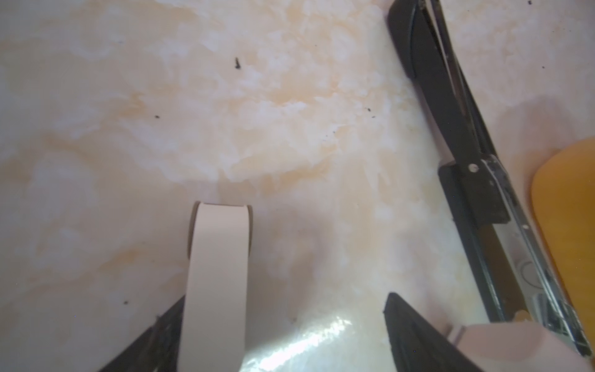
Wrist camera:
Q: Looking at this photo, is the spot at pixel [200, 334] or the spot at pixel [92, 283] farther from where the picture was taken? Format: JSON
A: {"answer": "spot at pixel [92, 283]"}
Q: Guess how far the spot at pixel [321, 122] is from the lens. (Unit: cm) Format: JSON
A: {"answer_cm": 14.5}
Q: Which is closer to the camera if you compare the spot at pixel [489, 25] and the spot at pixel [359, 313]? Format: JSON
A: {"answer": "spot at pixel [359, 313]"}
